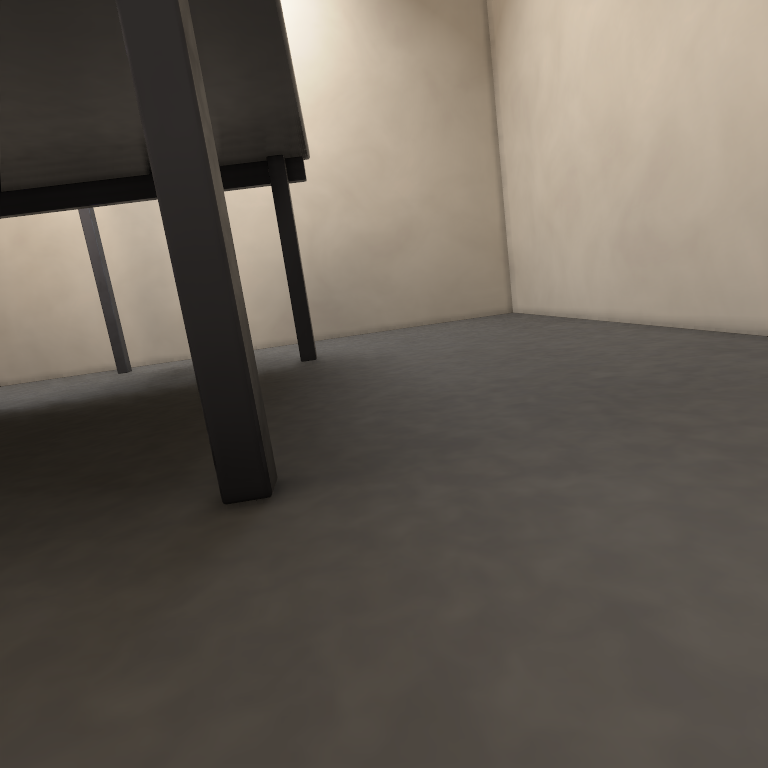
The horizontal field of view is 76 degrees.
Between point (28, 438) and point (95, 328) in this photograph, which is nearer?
point (28, 438)

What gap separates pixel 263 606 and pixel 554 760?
0.739 ft

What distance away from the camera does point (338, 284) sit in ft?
8.57

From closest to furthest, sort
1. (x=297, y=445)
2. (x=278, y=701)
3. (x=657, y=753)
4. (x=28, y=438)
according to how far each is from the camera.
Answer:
(x=657, y=753), (x=278, y=701), (x=297, y=445), (x=28, y=438)

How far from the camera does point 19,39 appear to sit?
84.4cm

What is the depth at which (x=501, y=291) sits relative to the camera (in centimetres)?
270.1

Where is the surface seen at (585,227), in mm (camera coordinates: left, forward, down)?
(-757, 1828, -588)

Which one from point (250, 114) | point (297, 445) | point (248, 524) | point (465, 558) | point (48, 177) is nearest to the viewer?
point (465, 558)

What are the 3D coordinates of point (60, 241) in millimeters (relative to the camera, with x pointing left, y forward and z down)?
(1625, 2445, -716)

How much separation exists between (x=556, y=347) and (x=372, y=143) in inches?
66.67

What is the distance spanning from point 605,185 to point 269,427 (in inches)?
56.64

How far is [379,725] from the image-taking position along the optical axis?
10.11 inches

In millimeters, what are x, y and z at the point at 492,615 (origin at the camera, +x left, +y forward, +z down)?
(-73, 328, 156)

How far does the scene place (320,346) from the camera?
2.32 metres

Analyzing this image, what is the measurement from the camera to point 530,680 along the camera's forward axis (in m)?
0.27

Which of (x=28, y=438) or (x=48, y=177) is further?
(x=48, y=177)

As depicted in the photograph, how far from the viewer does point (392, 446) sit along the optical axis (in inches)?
27.84

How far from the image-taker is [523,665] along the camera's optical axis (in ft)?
0.93

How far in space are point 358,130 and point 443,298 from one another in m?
0.96

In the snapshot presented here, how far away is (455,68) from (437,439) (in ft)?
8.06

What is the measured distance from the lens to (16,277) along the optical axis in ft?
8.06

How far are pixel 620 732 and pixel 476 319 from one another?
8.097 feet
